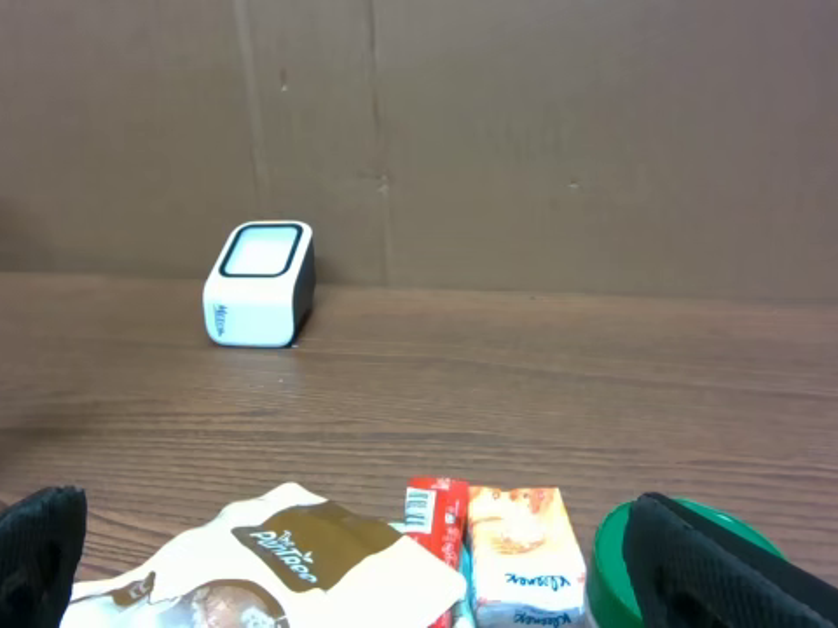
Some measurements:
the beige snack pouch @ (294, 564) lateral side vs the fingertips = left
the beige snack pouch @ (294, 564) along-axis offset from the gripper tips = 13 cm
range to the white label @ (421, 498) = 31 cm
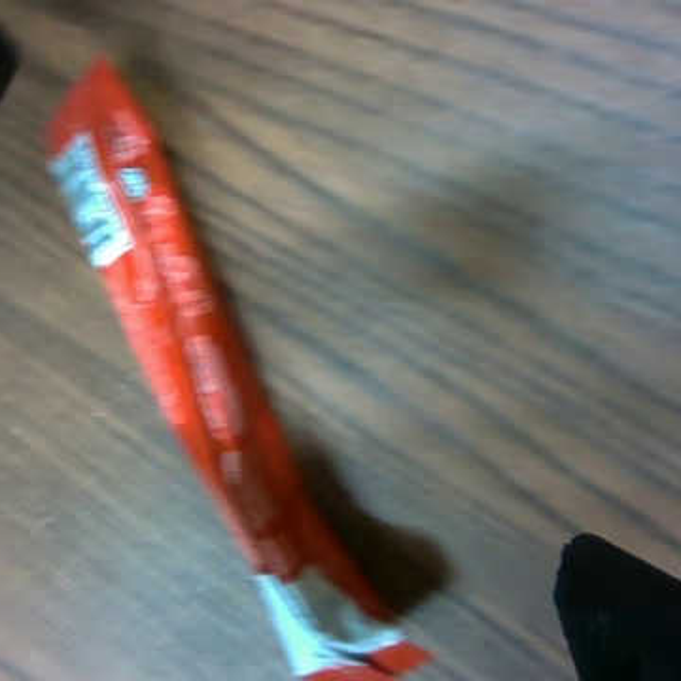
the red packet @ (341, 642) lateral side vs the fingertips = right
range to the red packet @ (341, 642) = 13 cm
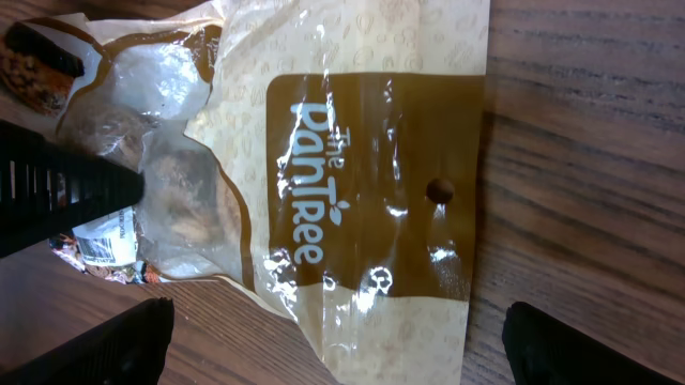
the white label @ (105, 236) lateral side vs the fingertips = left
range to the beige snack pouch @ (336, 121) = 12 cm
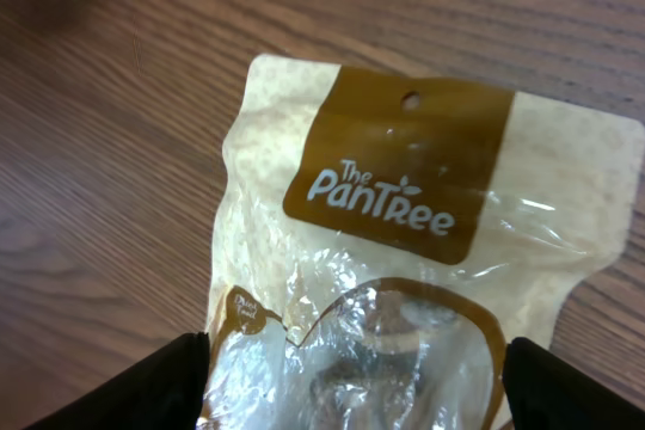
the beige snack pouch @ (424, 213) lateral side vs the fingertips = right
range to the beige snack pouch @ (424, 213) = 14 cm
